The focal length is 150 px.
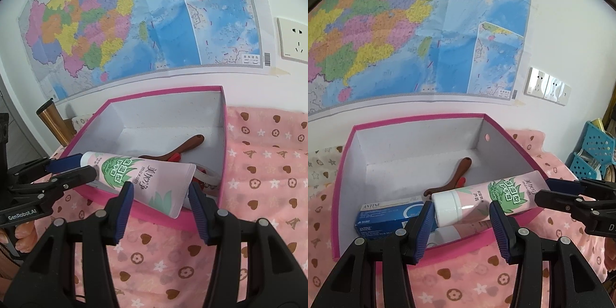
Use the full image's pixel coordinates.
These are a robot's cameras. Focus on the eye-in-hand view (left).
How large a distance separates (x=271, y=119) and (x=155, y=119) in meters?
0.282

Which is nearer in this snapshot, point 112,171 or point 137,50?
point 112,171

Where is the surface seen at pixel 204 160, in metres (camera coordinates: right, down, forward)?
(0.097, 0.012, 0.267)

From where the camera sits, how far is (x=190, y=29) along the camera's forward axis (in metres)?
0.197

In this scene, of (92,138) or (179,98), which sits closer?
(179,98)

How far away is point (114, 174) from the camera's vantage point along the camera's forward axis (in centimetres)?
14.8

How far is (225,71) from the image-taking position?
0.234m

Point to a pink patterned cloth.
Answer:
[284,189]

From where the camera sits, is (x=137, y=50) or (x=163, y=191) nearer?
(x=163, y=191)

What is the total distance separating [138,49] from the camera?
270 millimetres

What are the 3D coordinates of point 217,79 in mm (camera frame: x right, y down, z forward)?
(132, -157, 258)

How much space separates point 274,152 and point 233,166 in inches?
4.16

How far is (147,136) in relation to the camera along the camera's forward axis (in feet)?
1.224

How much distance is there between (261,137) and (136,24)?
1.232 ft

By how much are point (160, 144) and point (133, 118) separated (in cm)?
11.9

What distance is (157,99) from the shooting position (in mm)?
317

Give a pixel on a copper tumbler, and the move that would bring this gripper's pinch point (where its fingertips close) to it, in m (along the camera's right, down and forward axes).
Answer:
(54,123), offset (-0.386, -0.143, 0.324)

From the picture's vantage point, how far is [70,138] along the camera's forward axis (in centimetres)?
52.7

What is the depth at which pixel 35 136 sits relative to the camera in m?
1.103
